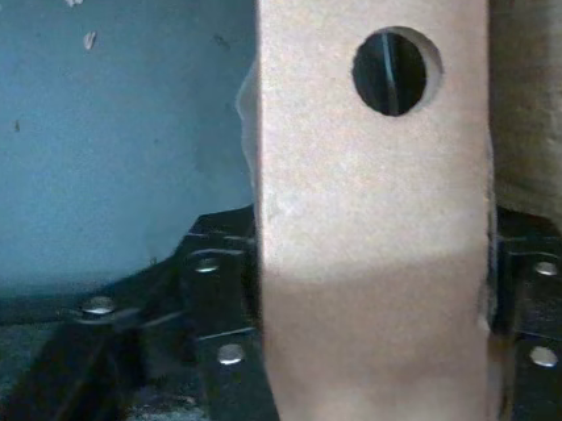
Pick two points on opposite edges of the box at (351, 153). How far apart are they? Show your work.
Real span: about 4.9 cm
Edge pixels: (260, 155), (492, 151)
Span in the image = sqrt((492 - 260)^2 + (155 - 151)^2) = 232 px
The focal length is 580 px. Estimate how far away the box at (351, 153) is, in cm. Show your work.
Depth = focal length * real span / span in the image = 580 * 4.9 / 232 = 12.2 cm
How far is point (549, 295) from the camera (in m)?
0.108
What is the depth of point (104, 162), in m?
0.273
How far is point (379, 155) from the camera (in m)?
0.119
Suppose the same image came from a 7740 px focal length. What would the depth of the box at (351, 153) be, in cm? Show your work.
Depth = focal length * real span / span in the image = 7740 * 4.9 / 232 = 163.5 cm
